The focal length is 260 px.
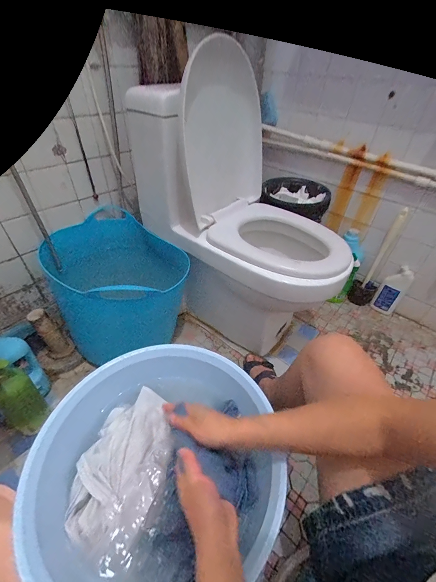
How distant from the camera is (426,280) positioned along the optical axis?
1.020 meters

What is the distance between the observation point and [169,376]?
1.906ft

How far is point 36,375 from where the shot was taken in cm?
74.1

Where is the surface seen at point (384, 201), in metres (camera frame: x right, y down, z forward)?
(0.642, -0.348, 0.997)

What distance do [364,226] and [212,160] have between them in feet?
2.105

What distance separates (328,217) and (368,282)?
0.338 meters

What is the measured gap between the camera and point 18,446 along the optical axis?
686mm

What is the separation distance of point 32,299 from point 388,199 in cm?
133.5

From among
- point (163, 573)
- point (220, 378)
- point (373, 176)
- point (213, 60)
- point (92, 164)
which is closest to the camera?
point (163, 573)

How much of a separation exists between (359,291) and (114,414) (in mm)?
1068

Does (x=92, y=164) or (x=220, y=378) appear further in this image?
(x=92, y=164)

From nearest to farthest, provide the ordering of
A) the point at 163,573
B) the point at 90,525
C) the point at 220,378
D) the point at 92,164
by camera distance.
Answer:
the point at 163,573
the point at 90,525
the point at 220,378
the point at 92,164

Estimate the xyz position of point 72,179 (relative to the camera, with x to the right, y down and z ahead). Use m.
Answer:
(-0.456, -0.350, 0.806)

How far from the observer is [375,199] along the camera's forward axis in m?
1.017

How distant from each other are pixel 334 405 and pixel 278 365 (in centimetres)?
55.4

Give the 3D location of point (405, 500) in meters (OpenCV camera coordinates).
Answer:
(0.247, 0.275, 0.340)

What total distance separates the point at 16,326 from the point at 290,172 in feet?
4.027

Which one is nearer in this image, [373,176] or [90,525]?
[90,525]

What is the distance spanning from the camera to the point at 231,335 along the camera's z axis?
0.965 m

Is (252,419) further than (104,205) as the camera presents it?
No

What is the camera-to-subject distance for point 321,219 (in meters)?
1.011

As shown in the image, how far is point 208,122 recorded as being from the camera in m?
0.882

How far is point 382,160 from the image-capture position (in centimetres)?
90.1
